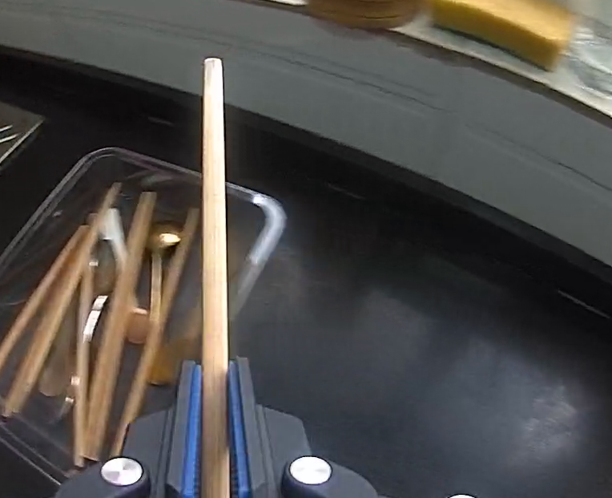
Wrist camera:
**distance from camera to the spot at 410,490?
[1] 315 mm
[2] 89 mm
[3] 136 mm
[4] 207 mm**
1

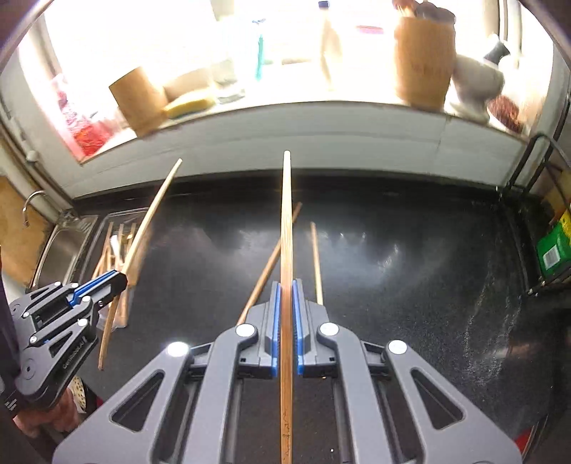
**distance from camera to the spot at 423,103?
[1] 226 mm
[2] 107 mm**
1

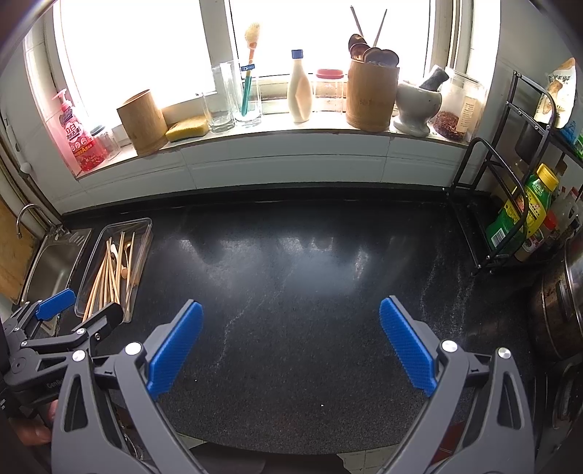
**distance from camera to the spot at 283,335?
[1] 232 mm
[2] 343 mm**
2

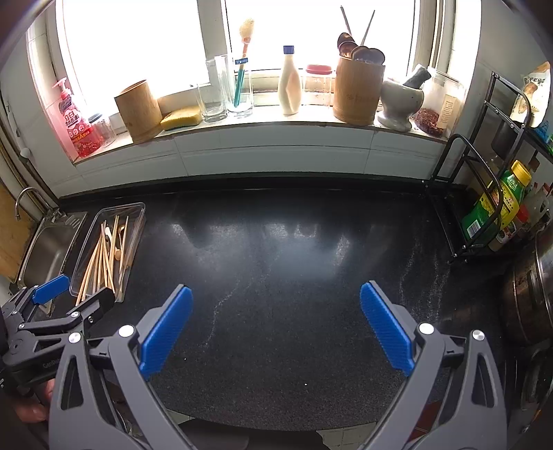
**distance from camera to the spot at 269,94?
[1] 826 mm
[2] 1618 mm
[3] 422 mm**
3

